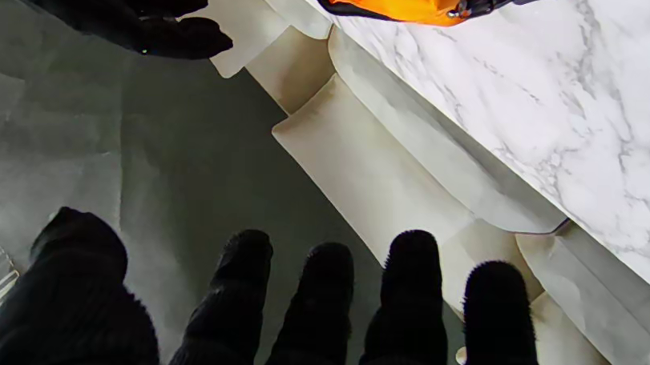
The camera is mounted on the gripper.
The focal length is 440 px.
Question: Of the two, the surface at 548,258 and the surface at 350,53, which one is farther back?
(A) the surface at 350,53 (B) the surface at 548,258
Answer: A

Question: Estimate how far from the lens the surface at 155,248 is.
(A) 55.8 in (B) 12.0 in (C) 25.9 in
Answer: C

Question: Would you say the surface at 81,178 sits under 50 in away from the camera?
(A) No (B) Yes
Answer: B

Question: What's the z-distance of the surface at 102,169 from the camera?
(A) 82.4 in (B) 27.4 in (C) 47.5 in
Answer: B

